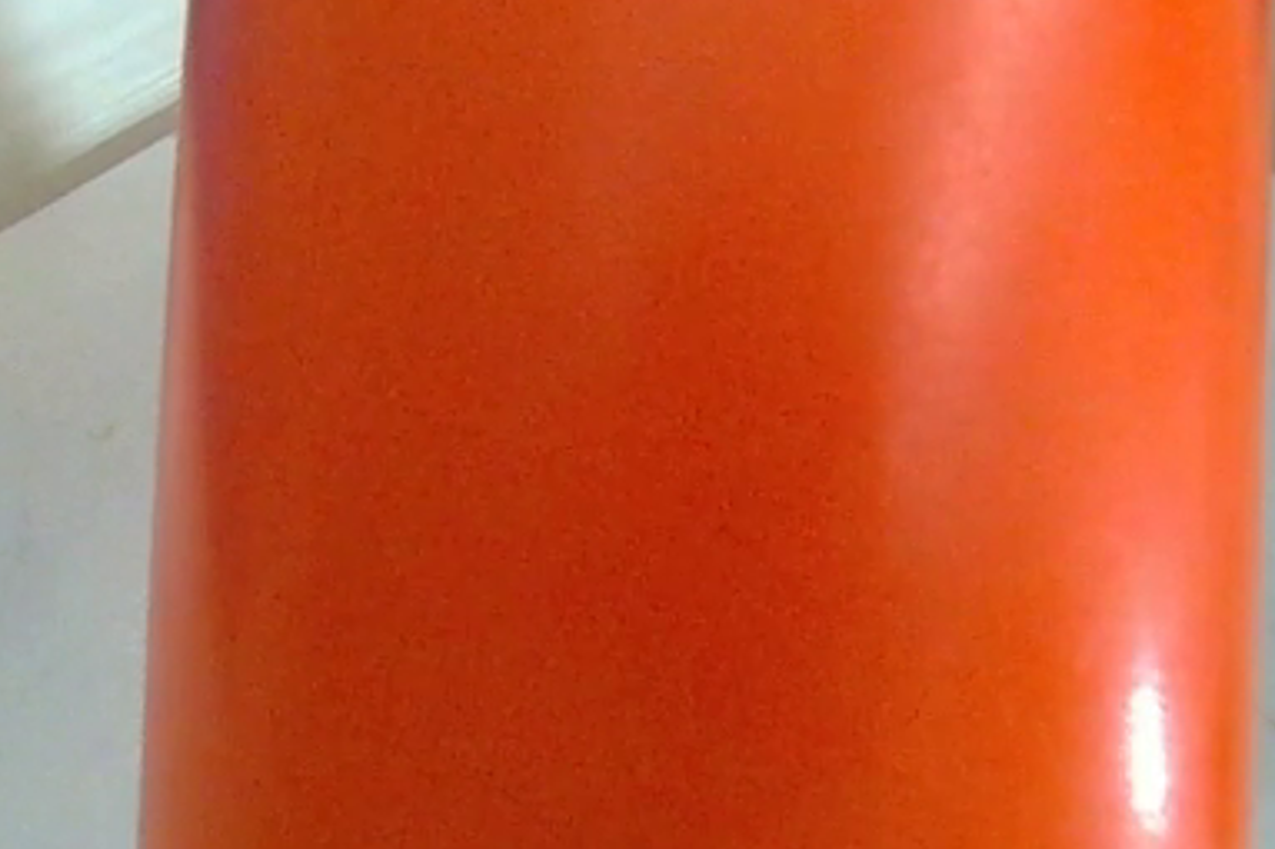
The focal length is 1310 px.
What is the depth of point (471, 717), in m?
0.06
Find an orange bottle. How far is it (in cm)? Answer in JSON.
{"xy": [704, 584], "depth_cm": 5.4}
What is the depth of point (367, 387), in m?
0.06
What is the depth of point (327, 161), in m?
0.06
